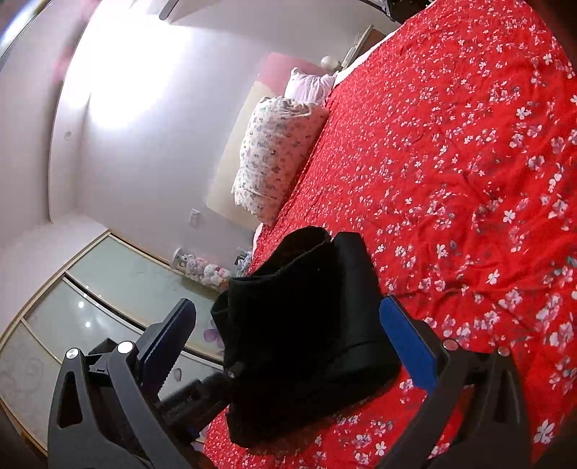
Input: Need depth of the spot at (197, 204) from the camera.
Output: 80.6 inches.
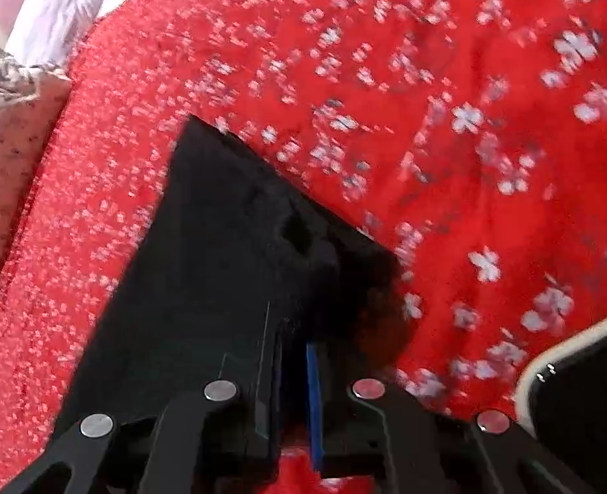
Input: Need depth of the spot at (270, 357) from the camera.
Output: 3.7 inches.
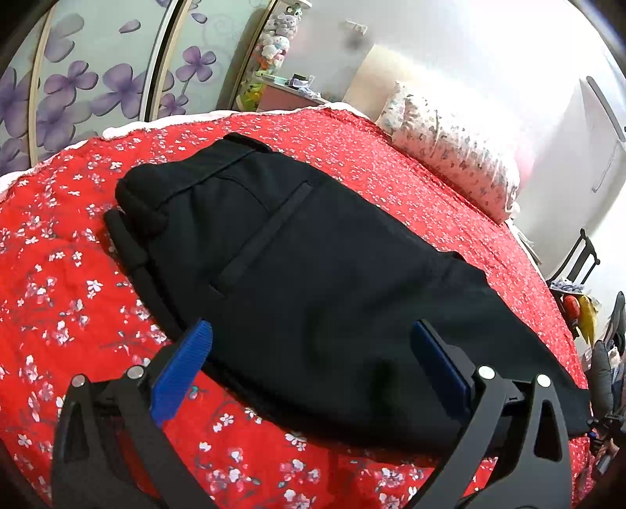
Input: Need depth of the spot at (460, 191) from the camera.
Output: 36.7 inches.
